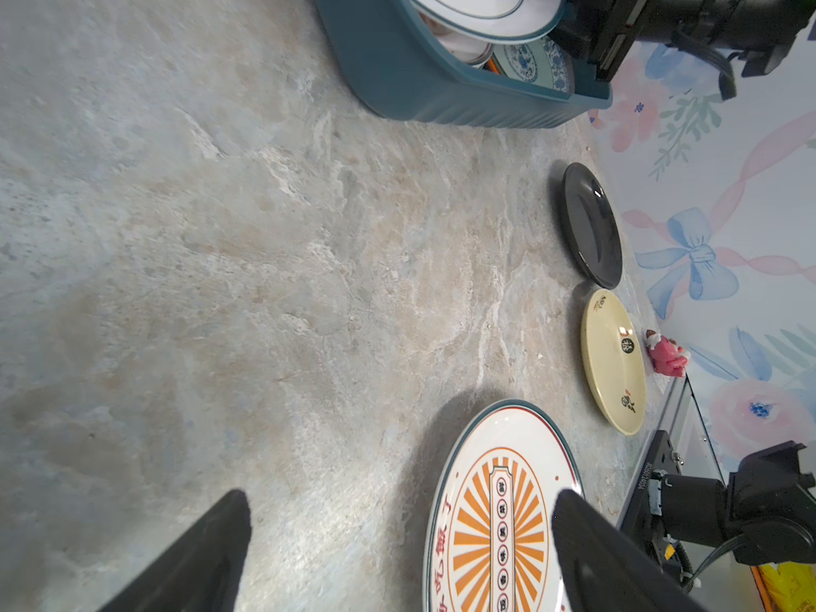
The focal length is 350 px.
Horizontal direction the black plate at column 586, row 219 must be moved in the image to align with the gripper: left.
Along the image's vertical axis, the plastic bin at column 404, row 75 is displaced from the black plate at column 586, row 219 in this direction: up.
In distance from the camera, the black plate at column 586, row 219 compared with the plastic bin at column 404, row 75 is farther.
Relative to the plastic bin at column 404, row 75, the black plate at column 586, row 219 is on the right in the image.
